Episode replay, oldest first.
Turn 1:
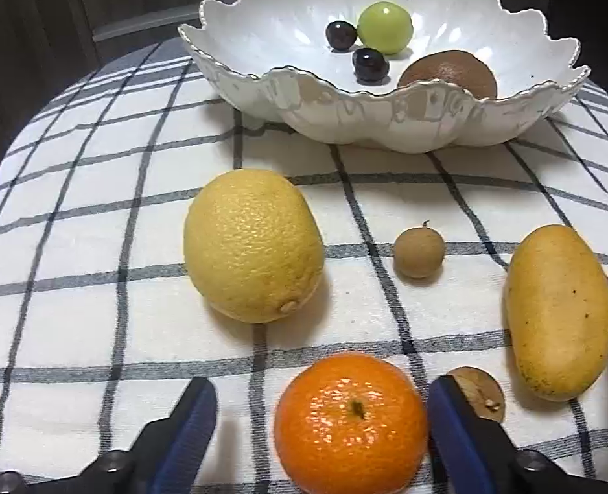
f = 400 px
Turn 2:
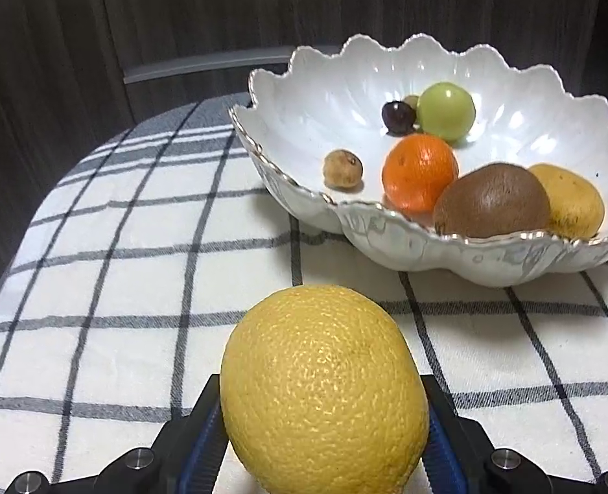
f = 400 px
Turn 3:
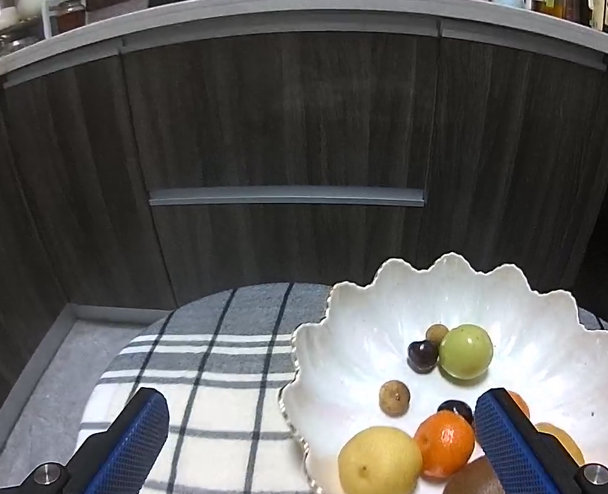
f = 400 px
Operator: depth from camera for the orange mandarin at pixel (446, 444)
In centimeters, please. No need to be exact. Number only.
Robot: 23
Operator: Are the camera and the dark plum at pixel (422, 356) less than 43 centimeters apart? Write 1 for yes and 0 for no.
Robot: 1
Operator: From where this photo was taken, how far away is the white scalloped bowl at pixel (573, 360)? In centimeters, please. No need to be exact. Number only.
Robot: 29
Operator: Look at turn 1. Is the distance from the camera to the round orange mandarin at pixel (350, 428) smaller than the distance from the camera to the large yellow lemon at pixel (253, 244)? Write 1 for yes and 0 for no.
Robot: 1
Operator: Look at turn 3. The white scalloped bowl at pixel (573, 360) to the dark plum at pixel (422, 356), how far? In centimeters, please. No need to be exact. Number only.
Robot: 14
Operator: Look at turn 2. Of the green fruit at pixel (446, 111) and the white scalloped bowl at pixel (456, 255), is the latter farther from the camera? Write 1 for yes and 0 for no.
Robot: 0
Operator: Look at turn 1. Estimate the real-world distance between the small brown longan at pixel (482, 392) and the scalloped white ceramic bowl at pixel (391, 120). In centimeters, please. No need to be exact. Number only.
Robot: 13
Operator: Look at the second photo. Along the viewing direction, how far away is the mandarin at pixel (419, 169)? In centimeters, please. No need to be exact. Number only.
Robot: 22
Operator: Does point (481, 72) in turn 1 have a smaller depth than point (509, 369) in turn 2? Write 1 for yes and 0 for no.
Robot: 0
